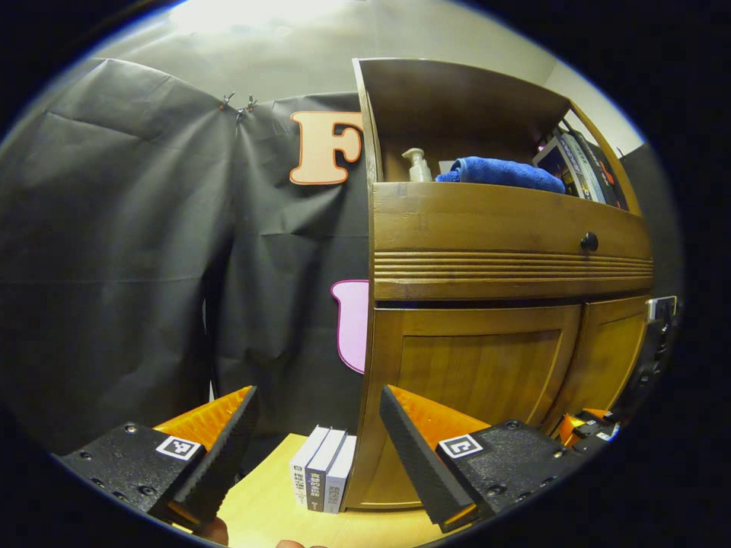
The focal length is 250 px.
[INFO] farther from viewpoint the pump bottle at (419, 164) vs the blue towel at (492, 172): The pump bottle.
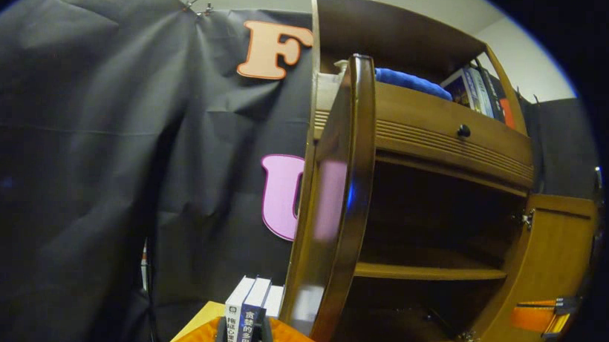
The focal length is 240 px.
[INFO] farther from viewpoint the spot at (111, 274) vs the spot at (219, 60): The spot at (219, 60).
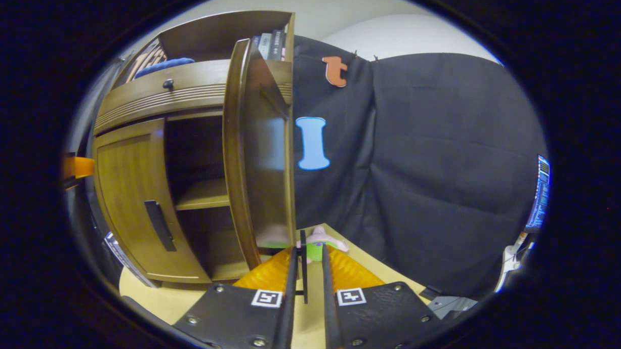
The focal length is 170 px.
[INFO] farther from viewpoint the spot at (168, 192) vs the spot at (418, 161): The spot at (418, 161).
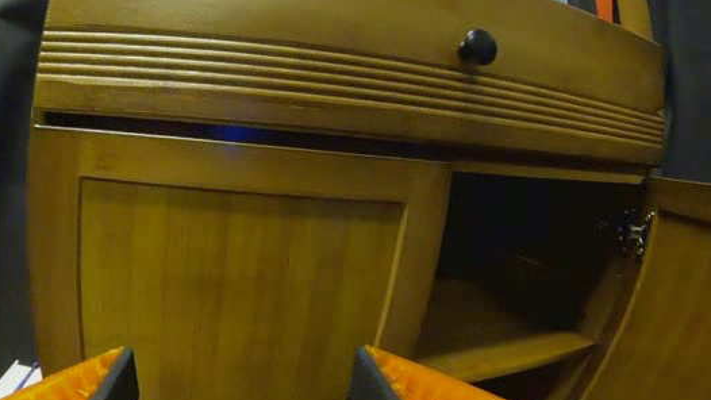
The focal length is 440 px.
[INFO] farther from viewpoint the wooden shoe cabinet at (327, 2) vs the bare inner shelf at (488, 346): The bare inner shelf.
